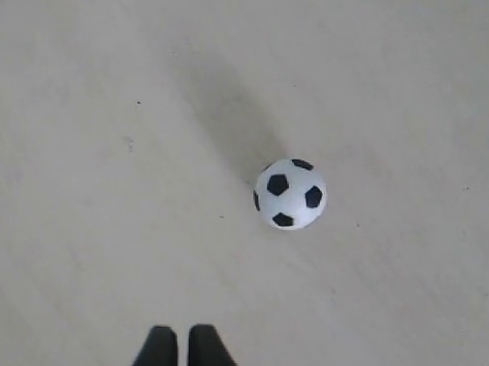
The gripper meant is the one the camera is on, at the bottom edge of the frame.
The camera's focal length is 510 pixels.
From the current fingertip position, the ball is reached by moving 0.050 m to the right, 0.005 m up and 0.124 m forward.
